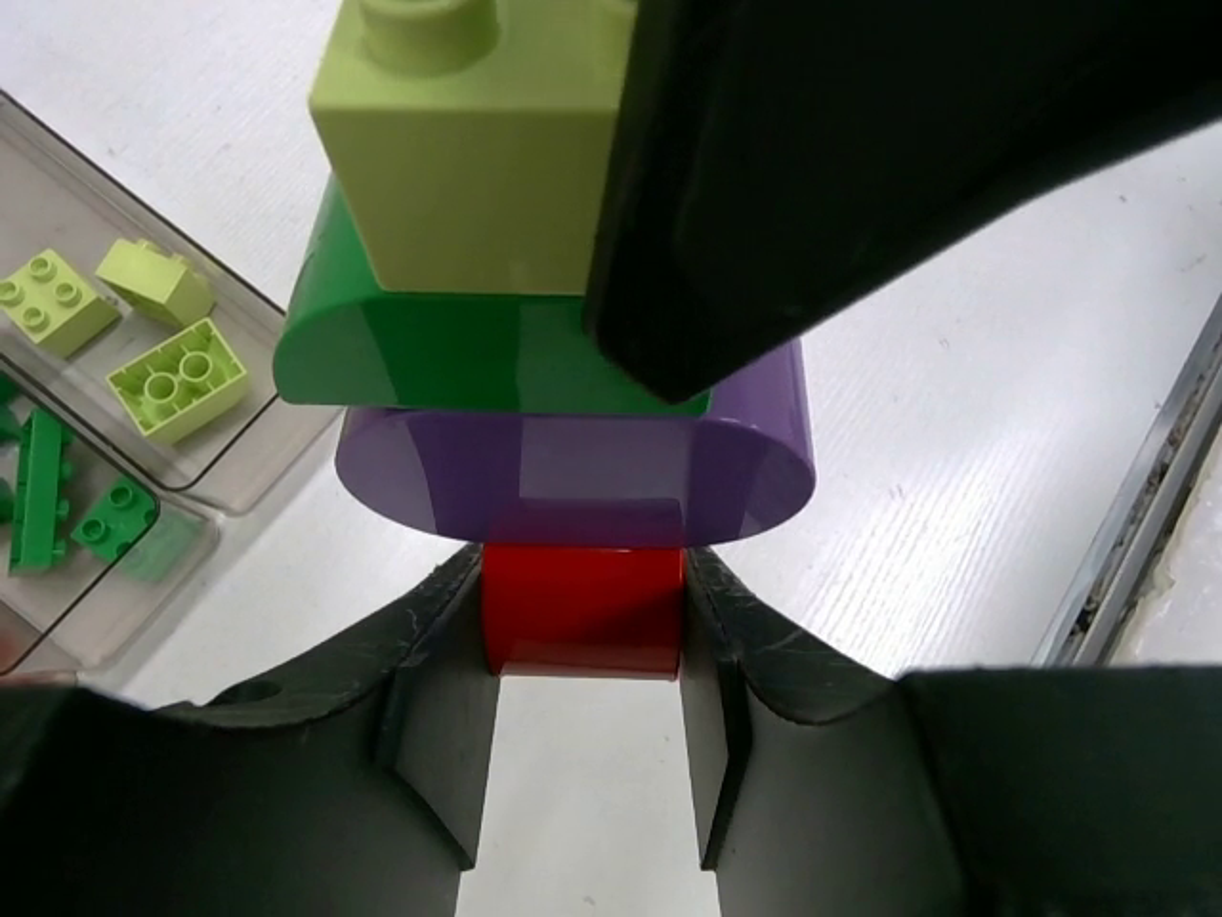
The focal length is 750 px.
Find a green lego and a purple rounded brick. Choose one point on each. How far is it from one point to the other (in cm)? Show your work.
Green lego: pixel (188, 381), depth ≈ 31.1 cm
Purple rounded brick: pixel (722, 476), depth ≈ 9.5 cm
Difference across the image ≈ 19.7 cm
Depth difference = 31.1 - 9.5 = 21.6 cm
Total distance = sqrt(difference across the image^2 + depth difference^2) = sqrt(19.7^2 + 21.6^2) = 29.2 cm
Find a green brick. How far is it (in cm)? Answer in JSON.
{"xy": [155, 281], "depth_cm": 30.7}
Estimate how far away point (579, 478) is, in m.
0.097
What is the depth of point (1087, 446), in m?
0.380
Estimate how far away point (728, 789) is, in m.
0.078
